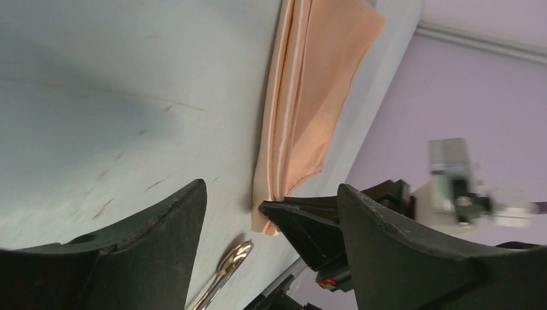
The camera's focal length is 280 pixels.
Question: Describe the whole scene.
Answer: The view looks over a pale tabletop with brownish streaks, where a folded peach cloth lies near the edge and a shiny spoon sits at the bottom. Two dark gripper fingers frame the lower part of the picture, and another black and white robotic device reaches in from the right, touching the cloth. Beyond the table is a plain pale lilac surface.

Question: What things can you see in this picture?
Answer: A folded peach cloth, a shiny metal spoon, a pale tabletop with brownish marks, the camera's own dark gripper fingers, and another black and white robotic device.

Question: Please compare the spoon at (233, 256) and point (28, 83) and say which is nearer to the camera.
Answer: point (28, 83)

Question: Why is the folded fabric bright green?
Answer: It isn't green; it's peach.

